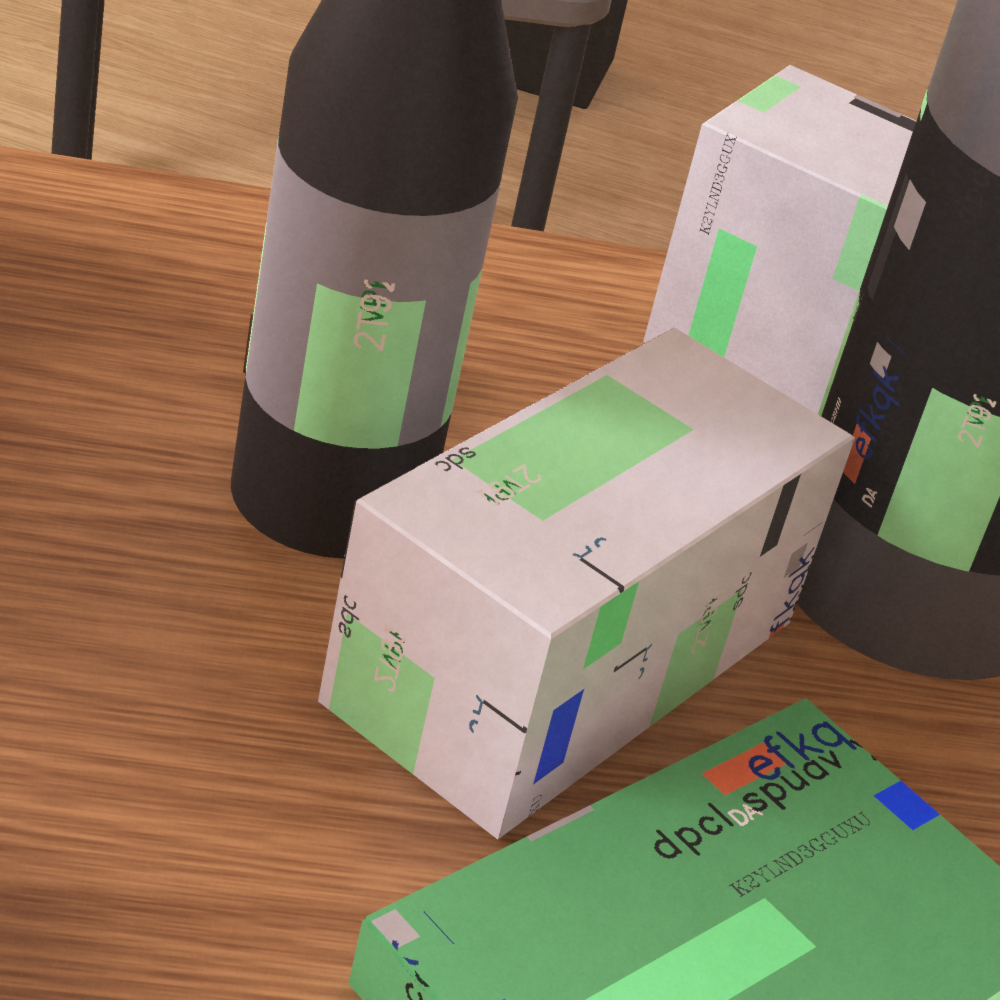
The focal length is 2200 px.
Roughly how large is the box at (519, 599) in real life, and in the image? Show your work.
Physical span ≈ 15.2 cm
Edges: (351, 725), (791, 399)
Apparent span = √((791 − 351)² + (725 − 399)²) = 548 px
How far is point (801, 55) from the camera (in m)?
2.782
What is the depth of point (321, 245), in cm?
57.2
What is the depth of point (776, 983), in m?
0.505
